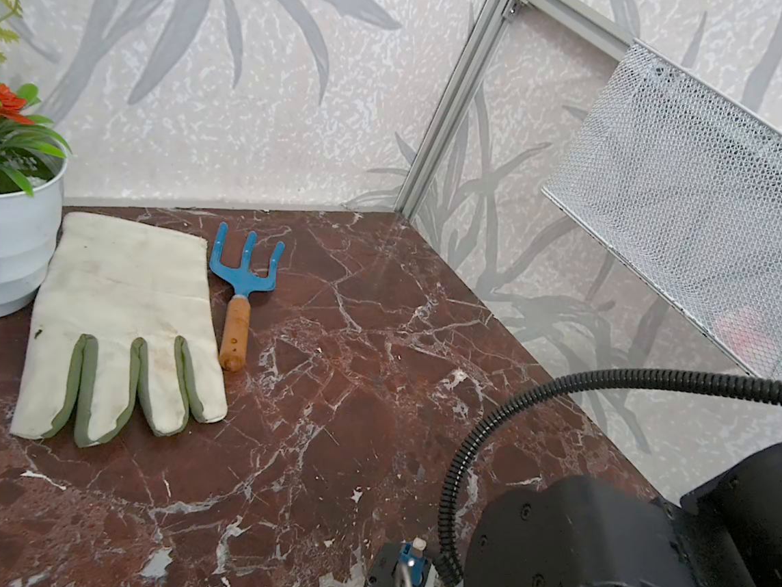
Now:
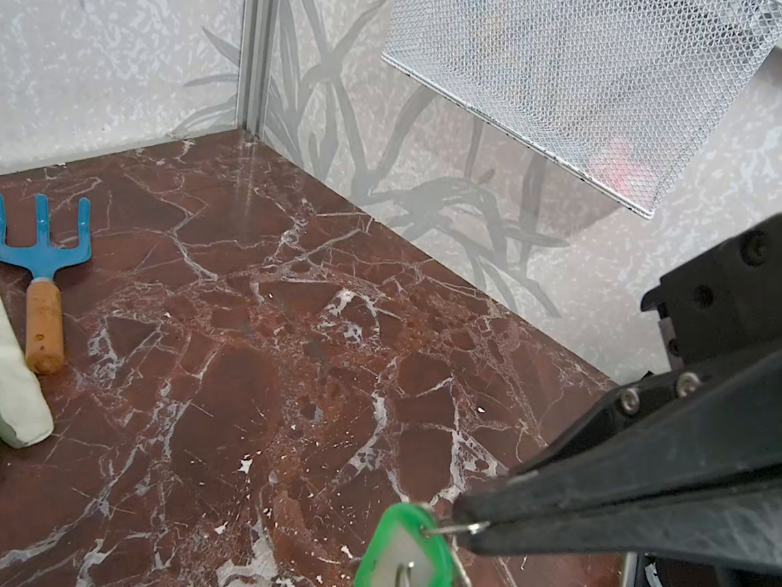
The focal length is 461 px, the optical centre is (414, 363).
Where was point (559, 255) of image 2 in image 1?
[662, 395]
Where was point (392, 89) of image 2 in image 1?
[537, 213]
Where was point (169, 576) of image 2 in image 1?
[283, 567]
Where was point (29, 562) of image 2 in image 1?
[188, 516]
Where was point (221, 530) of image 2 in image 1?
[328, 544]
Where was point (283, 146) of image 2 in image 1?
[427, 234]
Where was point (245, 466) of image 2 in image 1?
[356, 497]
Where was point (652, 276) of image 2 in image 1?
[755, 442]
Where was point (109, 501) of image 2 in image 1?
[252, 487]
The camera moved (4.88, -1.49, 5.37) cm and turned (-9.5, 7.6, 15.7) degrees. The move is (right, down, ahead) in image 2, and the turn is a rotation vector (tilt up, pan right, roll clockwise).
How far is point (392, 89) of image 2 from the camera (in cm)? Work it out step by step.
Same point in image 1: (537, 213)
Lens distortion: small, but non-square pixels can throw off triangulation
Estimated depth ≈ 65.0 cm
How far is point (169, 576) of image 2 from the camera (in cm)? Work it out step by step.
Same point in image 1: (283, 567)
Lens distortion: small, but non-square pixels can throw off triangulation
Estimated depth ≈ 29.2 cm
